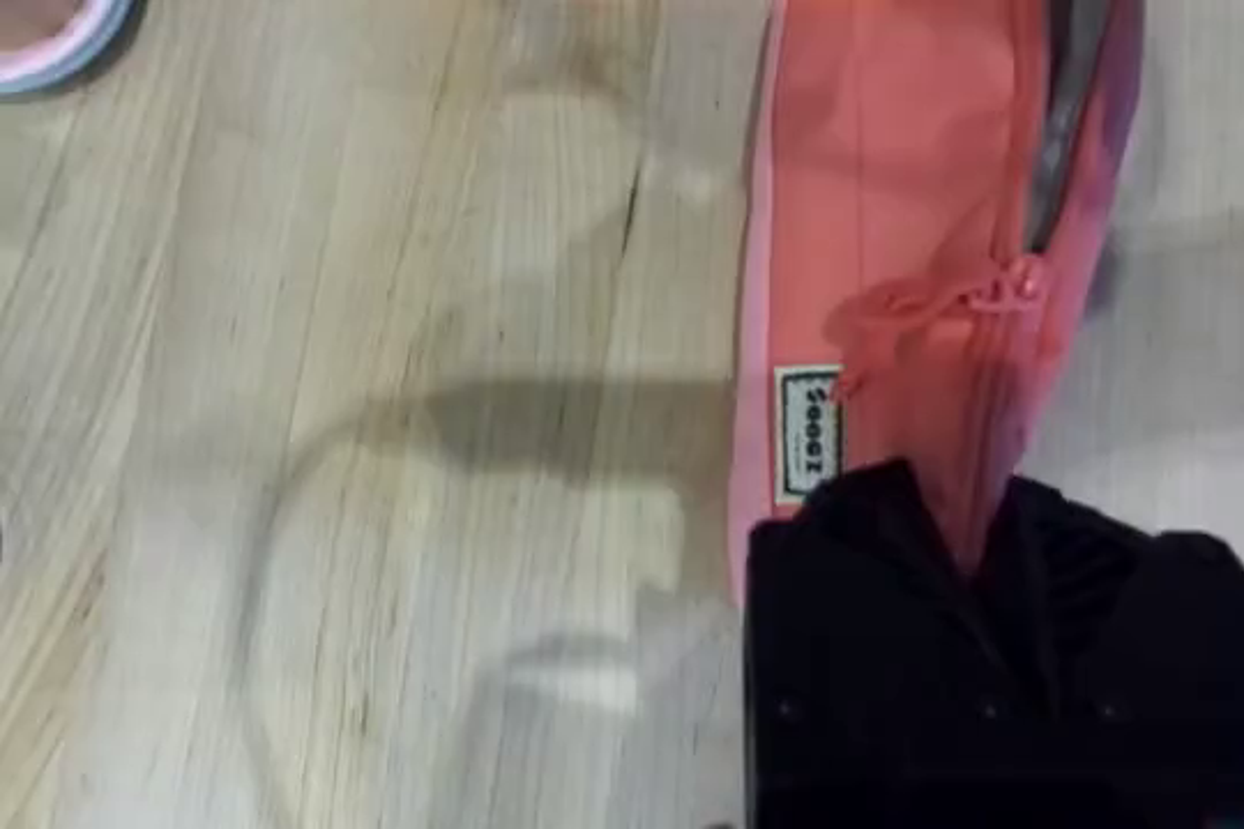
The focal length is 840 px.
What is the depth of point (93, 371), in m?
0.25
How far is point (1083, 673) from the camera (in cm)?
13.0
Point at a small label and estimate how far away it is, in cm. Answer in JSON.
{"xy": [802, 438], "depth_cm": 20.2}
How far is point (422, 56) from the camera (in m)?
0.27
